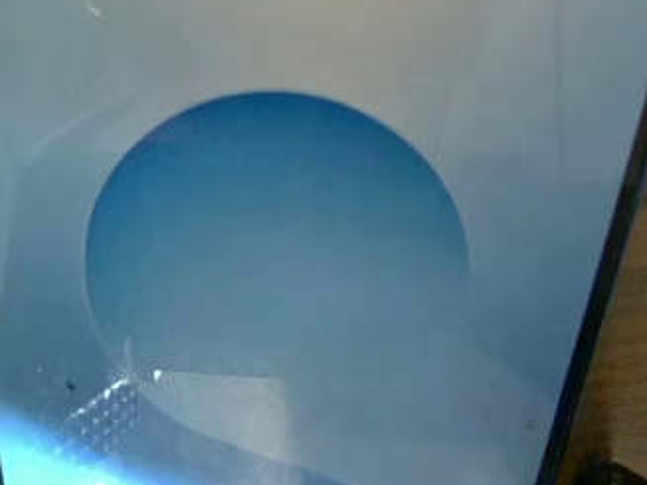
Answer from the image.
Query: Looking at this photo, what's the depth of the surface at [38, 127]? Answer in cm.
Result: I'd estimate 7.3 centimetres.
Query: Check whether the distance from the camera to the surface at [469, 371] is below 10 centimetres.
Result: Yes.
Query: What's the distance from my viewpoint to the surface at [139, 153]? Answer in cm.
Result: Depth: 7.4 centimetres.
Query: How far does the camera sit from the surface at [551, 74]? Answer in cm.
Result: 7.3 centimetres or so.
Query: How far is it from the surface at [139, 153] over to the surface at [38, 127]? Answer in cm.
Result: Around 1.2 centimetres, point to point.
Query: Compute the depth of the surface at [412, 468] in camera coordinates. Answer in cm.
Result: About 9.0 centimetres.
